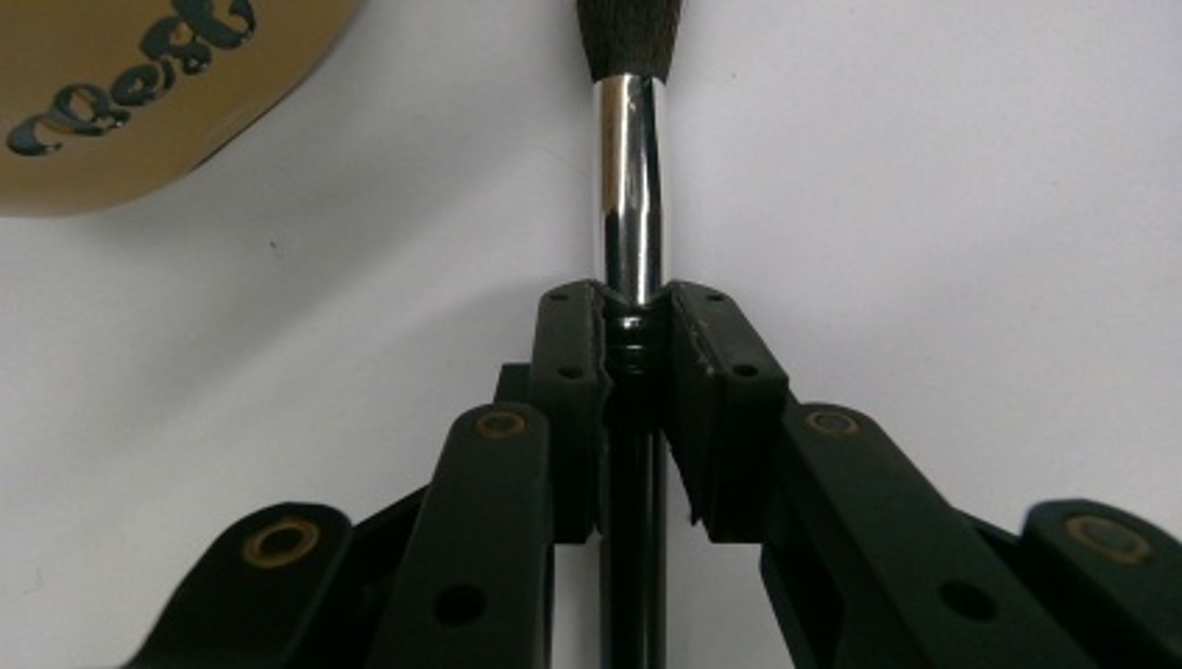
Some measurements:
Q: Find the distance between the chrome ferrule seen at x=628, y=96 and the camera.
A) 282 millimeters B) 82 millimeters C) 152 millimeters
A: B
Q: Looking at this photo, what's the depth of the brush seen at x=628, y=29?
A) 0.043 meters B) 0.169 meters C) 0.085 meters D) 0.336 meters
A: C
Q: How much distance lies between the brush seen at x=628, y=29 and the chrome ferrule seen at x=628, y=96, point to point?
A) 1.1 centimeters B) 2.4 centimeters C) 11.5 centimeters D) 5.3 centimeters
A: A
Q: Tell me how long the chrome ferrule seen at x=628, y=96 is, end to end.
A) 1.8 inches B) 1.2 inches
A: B
